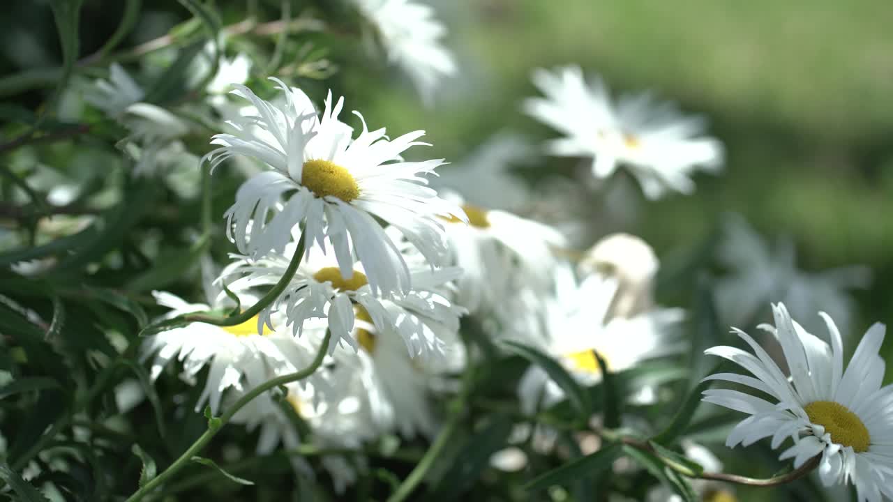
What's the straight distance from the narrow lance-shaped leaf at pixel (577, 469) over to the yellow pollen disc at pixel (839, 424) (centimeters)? Approximately 9.5 cm.
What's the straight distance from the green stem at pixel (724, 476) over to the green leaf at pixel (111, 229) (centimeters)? Approximately 24.1 cm.
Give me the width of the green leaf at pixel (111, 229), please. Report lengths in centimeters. Approximately 1.2 cm.
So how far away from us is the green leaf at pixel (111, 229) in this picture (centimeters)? Approximately 52.9 cm.
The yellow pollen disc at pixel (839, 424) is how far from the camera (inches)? Approximately 17.3 in.
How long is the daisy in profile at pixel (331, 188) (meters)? Approximately 0.077 m.
